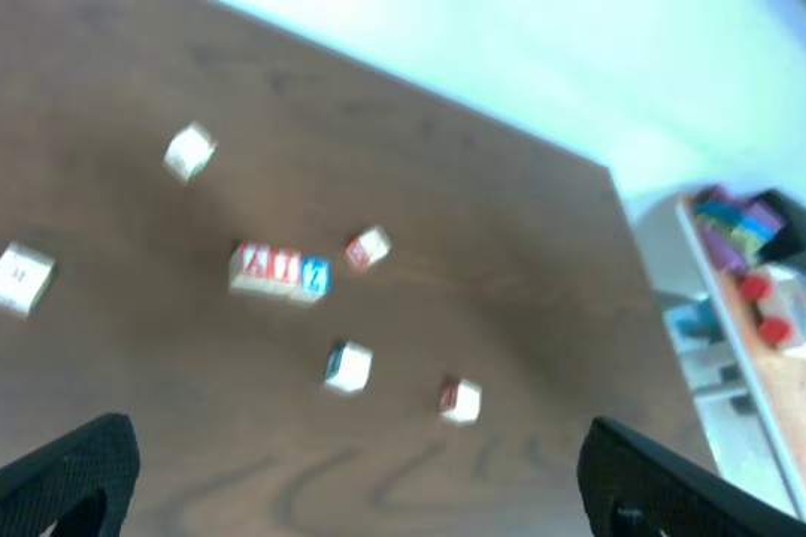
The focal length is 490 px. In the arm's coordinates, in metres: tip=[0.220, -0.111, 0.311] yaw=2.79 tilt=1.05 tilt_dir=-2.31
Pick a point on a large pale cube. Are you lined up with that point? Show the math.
Large pale cube: pixel (193, 146)
Going straight down, the gripper lands at: (99, 492)
Gap right in the picture ≈ 0.010 m
Gap up in the picture ≈ 0.295 m
Picture right, in the arm's axes = (cos(yaw), sin(yaw)) = (cos(2.79), sin(2.79)) = (-0.939, 0.344)
Picture up, in the arm's axes = (-sin(yaw), cos(yaw)) = (-0.344, -0.939)
Move = gap right * picture right + gap up * picture up = 0.010 * (-0.939, 0.344) + 0.295 * (-0.344, -0.939) = (-0.111, -0.274) m
Goal = tip + move = (0.220, -0.111) + (-0.111, -0.274) = (0.109, -0.385) m
Distance to move = sqrt((-0.111)^2 + (-0.274)^2) = 0.296 m
Lined up (within 0.02 m)? 0.296 >= 0.02, so no
